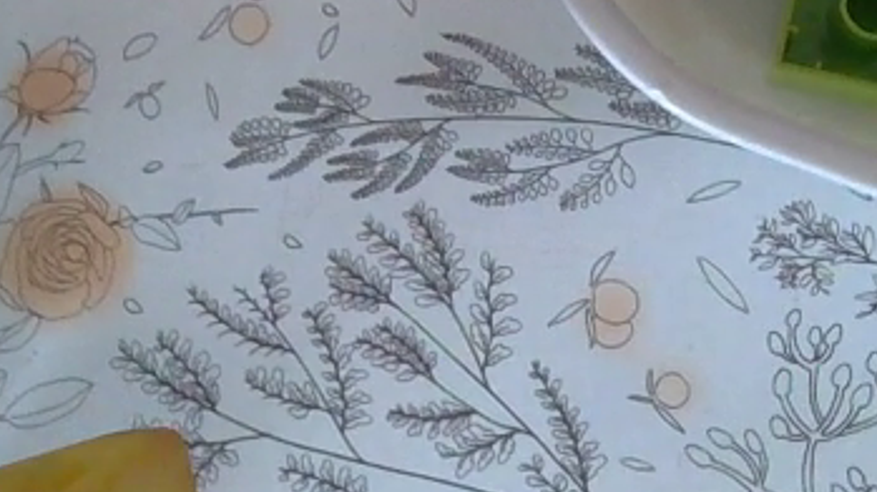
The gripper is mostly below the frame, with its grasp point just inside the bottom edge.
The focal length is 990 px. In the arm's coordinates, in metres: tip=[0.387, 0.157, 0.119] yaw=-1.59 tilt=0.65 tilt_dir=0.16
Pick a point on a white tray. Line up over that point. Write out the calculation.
White tray: pixel (742, 3)
Spot straight below the gripper: (624, 383)
Error right in the picture ≈ 0.028 m
Error up in the picture ≈ 0.075 m
Picture right, in the arm's axes = (cos(yaw), sin(yaw)) = (cos(-1.59), sin(-1.59)) = (-0.019, -1.000)
Picture up, in the arm's axes = (-sin(yaw), cos(yaw)) = (1.000, -0.019)
Move = error right × picture right + error up × picture up = 0.028 × (-0.019, -1.000) + 0.075 × (1.000, -0.019) = (0.074, -0.029) m
New position = tip + move = (0.387, 0.157) + (0.074, -0.029) = (0.461, 0.128) m
Distance to move = √(0.074² + (-0.029)²) = 0.079 m
Lined up before moving (within 0.02 m)? 0.079 ≥ 0.02, so no
